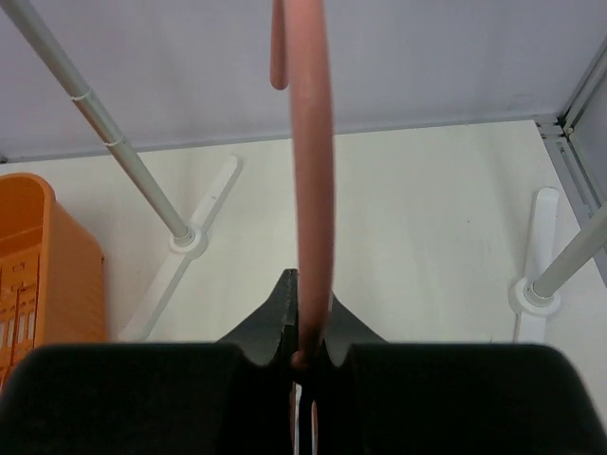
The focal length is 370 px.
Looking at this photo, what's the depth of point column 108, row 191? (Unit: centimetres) Around 71.4 centimetres.
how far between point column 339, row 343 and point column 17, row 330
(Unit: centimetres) Somewhere around 67.6 centimetres.
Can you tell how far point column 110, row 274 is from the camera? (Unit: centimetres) I'd estimate 61.6 centimetres.
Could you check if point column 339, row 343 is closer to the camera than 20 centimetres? yes
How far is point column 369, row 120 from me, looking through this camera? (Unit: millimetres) It's about 722 millimetres away.
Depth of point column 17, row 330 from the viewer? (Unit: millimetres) 563 millimetres or so.
